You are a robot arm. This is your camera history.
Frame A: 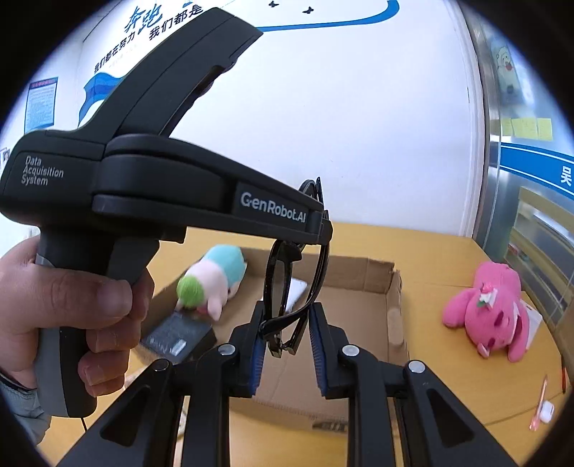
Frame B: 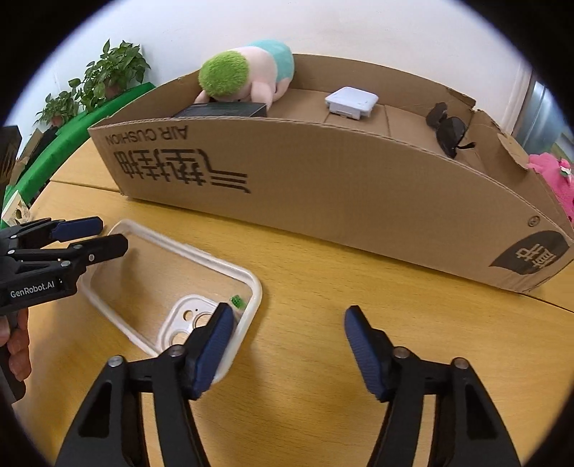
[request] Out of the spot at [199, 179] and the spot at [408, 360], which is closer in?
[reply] spot at [408, 360]
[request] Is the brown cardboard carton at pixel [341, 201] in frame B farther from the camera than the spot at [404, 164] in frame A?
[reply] No.
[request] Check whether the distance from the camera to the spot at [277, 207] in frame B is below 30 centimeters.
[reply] Yes.
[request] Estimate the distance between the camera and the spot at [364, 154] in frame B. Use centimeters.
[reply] 8.4
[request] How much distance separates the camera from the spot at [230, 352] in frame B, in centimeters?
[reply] 10.9
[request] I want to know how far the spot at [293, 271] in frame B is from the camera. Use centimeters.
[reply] 14.1
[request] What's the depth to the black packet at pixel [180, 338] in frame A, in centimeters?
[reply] 31.7
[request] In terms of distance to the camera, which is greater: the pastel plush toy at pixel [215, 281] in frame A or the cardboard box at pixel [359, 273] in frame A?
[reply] cardboard box
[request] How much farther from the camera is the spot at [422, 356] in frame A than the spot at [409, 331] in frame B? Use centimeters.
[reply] 19.3
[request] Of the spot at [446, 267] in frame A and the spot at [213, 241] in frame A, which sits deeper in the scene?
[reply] spot at [213, 241] in frame A
